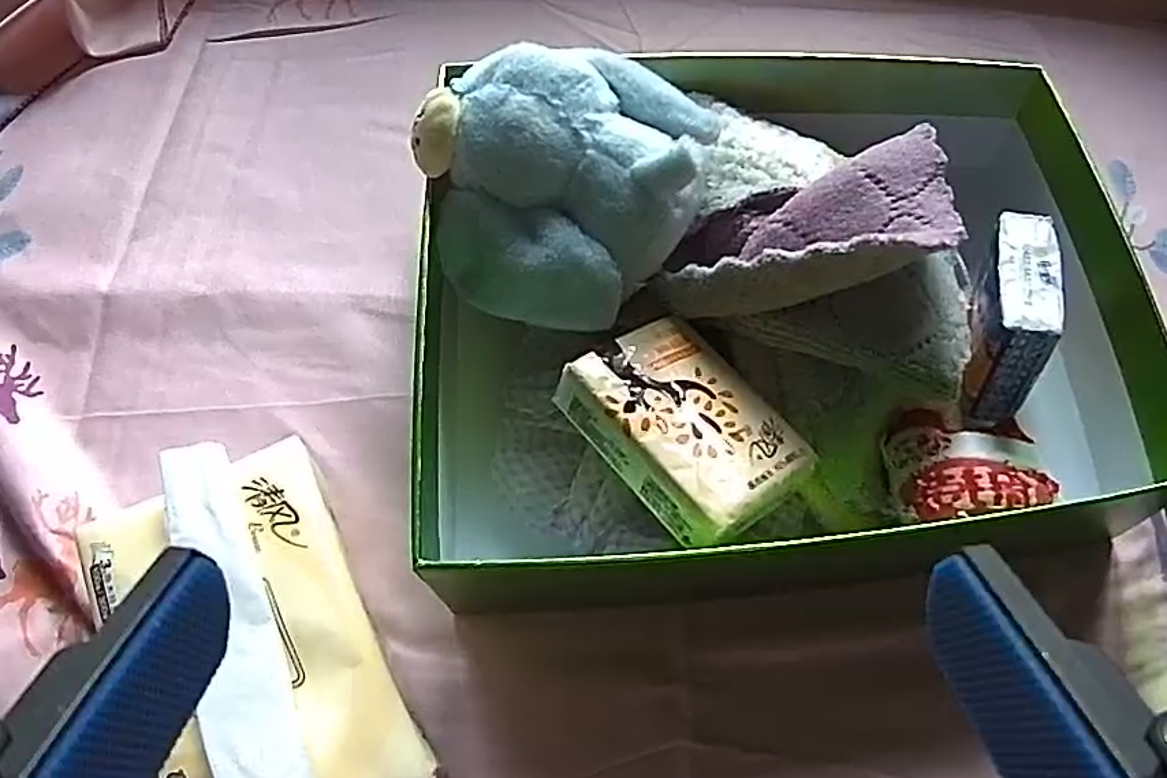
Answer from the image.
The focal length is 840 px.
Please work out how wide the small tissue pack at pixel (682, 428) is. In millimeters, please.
around 52 millimeters
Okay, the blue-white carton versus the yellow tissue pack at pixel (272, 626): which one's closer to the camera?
the yellow tissue pack
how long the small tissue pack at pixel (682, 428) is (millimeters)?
around 73 millimeters
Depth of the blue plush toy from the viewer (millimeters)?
around 273 millimeters
